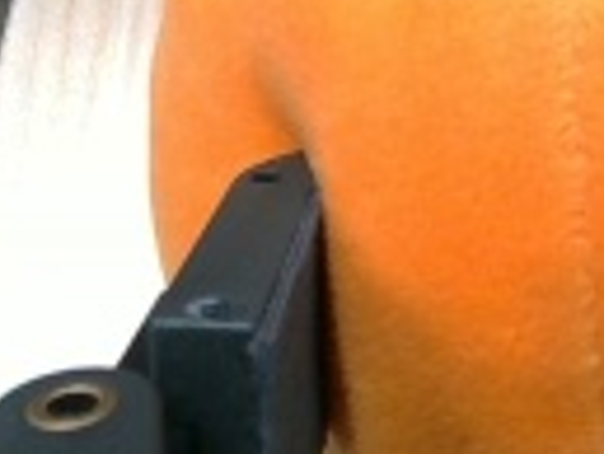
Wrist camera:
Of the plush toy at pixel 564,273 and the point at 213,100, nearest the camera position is the plush toy at pixel 564,273.
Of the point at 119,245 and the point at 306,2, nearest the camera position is the point at 306,2.
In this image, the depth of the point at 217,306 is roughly 73 millimeters.
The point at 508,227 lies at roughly 75 millimeters from the camera.
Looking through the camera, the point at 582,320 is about 74 millimeters away.
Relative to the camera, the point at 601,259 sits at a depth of 73 millimeters.
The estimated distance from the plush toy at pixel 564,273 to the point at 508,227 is 5 millimeters.
